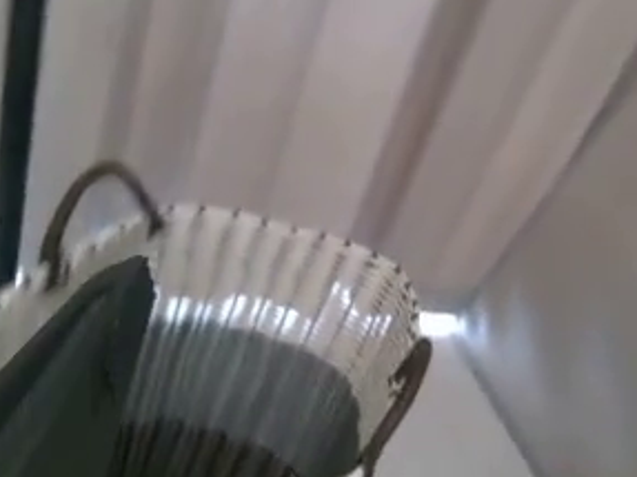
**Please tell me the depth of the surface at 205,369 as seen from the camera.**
Maybe 88.2 centimetres.

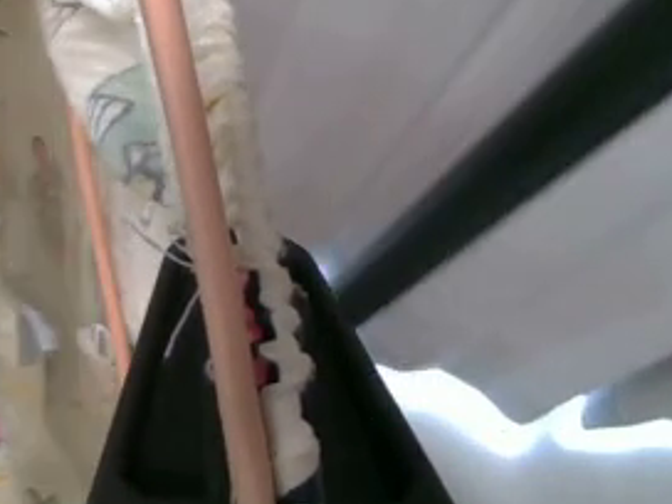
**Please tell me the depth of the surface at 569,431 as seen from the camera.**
Maybe 134.9 centimetres.

